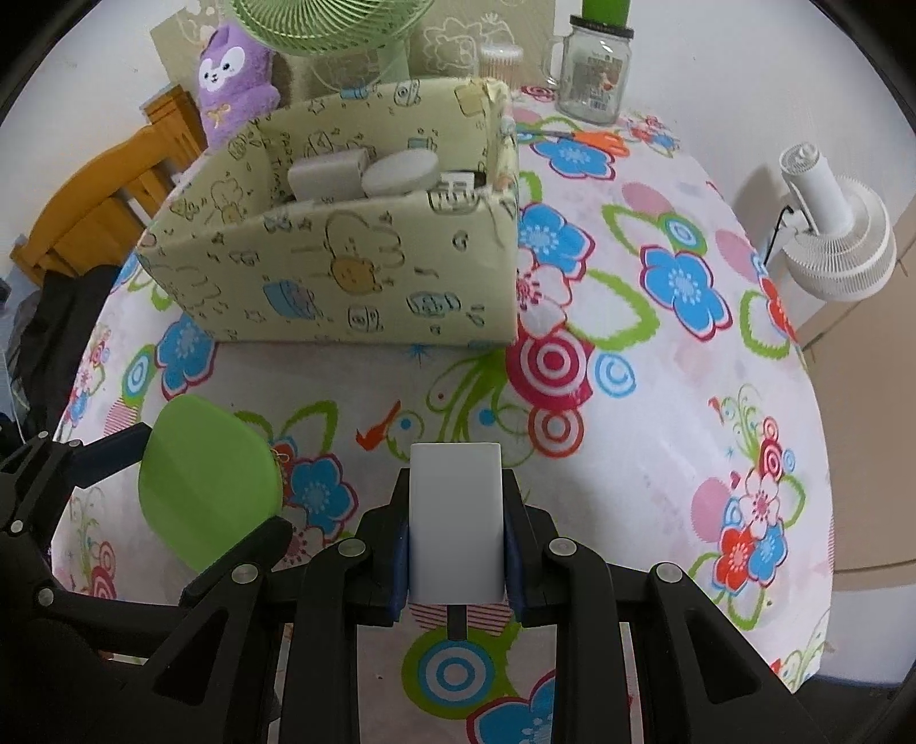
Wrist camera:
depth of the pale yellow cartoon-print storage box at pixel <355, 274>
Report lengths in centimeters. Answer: 13.3 cm
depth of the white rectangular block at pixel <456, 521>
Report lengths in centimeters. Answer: 8.8 cm
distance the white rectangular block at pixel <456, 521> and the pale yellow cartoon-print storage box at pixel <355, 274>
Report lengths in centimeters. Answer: 10.1 cm
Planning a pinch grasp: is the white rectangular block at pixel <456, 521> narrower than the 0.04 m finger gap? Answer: Yes
